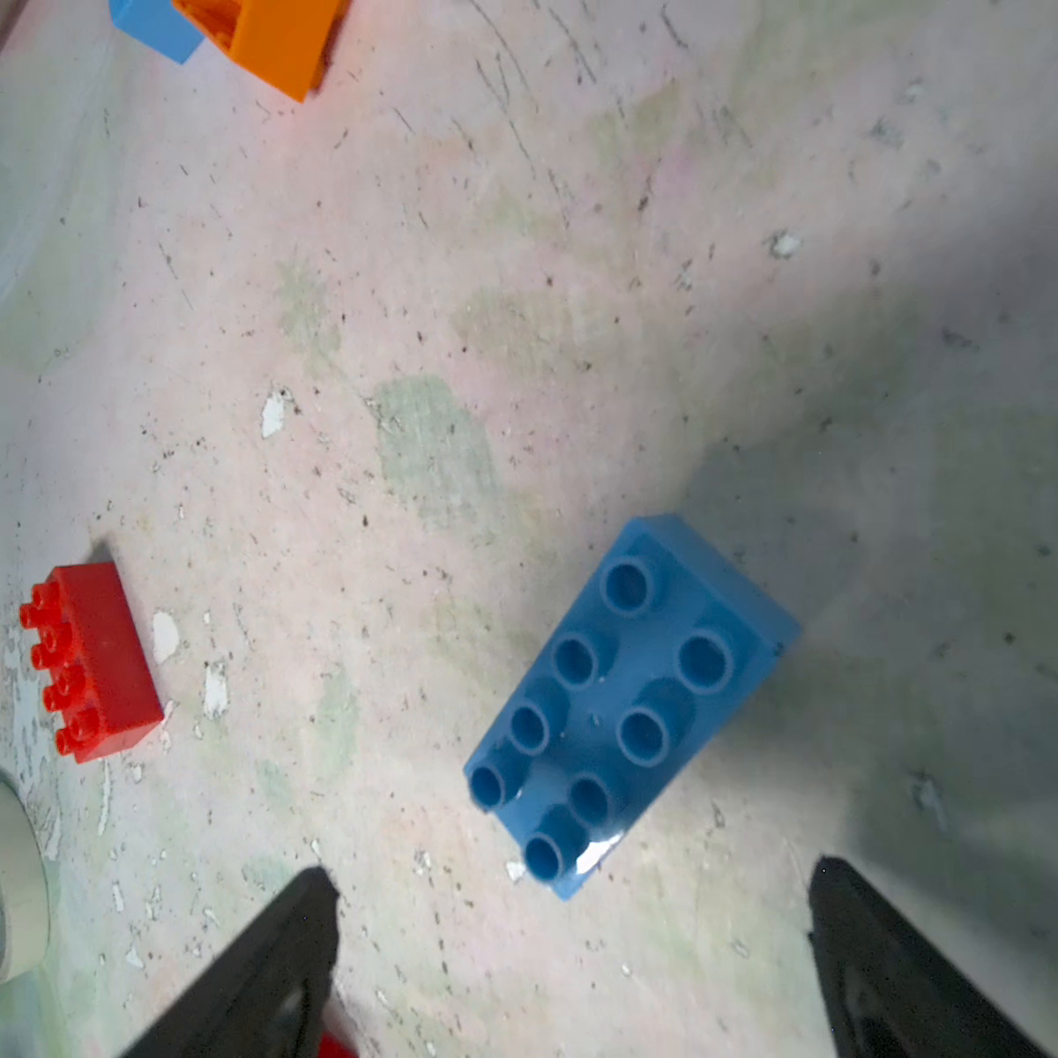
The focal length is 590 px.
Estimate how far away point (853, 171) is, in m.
0.096
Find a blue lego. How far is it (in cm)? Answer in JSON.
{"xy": [670, 641], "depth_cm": 9.6}
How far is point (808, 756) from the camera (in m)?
0.105
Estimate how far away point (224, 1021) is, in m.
0.065
